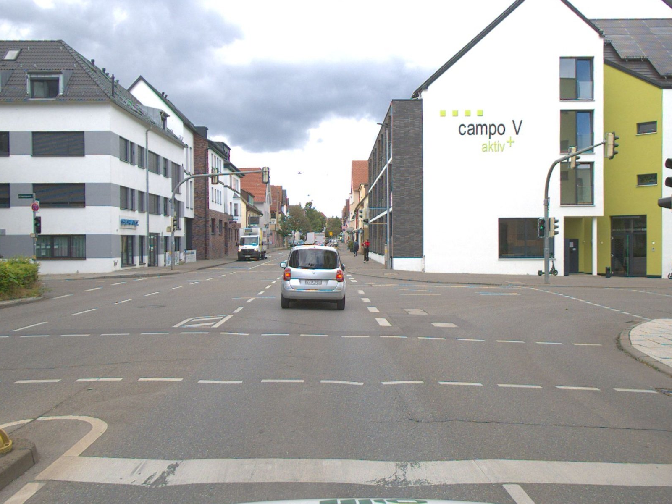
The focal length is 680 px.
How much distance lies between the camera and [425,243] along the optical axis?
39233 mm

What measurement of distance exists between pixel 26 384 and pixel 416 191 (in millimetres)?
32953

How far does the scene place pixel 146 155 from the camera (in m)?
45.1

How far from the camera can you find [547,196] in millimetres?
39073

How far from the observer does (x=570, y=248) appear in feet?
130

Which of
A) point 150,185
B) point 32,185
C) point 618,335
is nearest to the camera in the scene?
point 618,335

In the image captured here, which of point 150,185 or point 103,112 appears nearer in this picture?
point 103,112

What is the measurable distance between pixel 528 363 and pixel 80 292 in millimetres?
21272

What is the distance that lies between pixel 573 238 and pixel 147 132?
28.3 metres

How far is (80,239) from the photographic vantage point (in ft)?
126

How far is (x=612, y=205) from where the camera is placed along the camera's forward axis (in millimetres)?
41261

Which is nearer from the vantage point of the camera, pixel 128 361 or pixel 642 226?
pixel 128 361

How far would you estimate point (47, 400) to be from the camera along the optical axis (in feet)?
23.2

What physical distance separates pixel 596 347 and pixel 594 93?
102 feet

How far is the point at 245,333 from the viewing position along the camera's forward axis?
1237 cm

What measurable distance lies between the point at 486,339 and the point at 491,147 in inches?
1130

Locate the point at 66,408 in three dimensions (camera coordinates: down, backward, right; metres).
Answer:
(1.44, -6.55, -2.59)

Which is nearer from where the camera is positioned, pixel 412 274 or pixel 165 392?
pixel 165 392

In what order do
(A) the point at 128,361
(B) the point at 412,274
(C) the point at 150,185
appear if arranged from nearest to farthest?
(A) the point at 128,361 → (B) the point at 412,274 → (C) the point at 150,185

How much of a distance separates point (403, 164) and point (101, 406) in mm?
33866

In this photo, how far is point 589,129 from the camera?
40169mm

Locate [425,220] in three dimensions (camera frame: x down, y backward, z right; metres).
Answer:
(-1.73, -39.25, 5.19)

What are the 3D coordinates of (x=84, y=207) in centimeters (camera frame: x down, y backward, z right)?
(-238, -3831, -1418)
